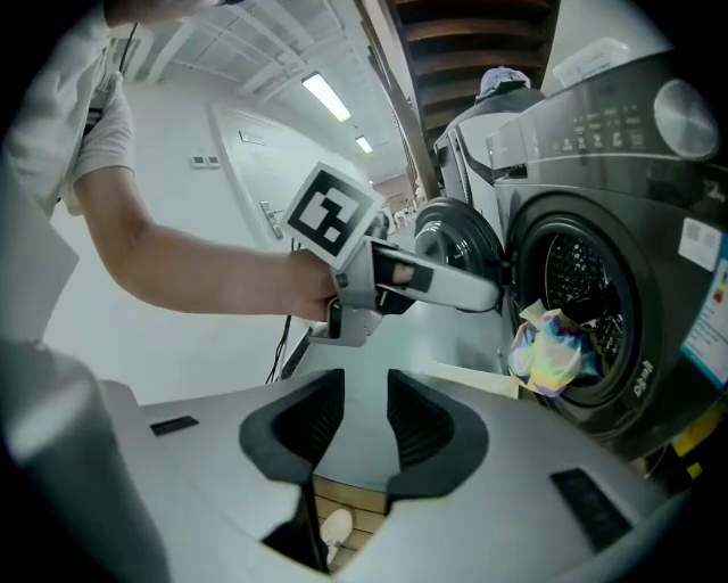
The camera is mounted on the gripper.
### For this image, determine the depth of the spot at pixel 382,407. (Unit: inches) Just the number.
27.3

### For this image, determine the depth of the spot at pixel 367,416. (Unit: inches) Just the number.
26.6

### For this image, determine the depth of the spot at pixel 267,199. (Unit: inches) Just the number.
47.5

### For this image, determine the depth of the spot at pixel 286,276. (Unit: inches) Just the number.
5.8

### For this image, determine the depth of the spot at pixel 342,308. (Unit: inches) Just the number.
6.0

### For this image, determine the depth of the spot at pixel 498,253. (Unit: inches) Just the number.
16.5

